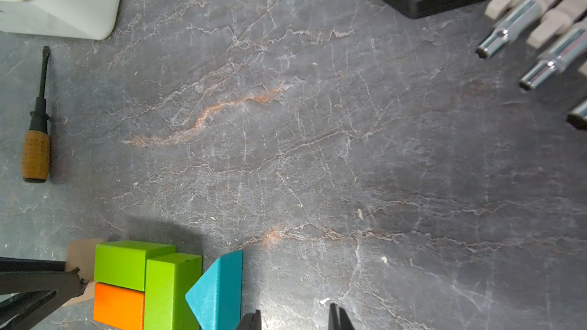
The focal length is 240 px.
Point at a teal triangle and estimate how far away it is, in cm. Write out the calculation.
Position in the image: (214, 295)
Opposite edges: (185, 298), (241, 300)
Apparent size = √((241 − 185)² + (300 − 298)²) = 56 px
Physical size ≈ 4.0 cm
Depth = focal length × physical size ÷ apparent size = 240 × 4.0 ÷ 56 = 17.1 cm
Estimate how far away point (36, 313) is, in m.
0.185
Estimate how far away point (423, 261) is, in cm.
14.5
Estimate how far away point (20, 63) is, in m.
0.332
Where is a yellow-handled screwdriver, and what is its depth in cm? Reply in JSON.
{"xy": [36, 145], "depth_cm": 27.9}
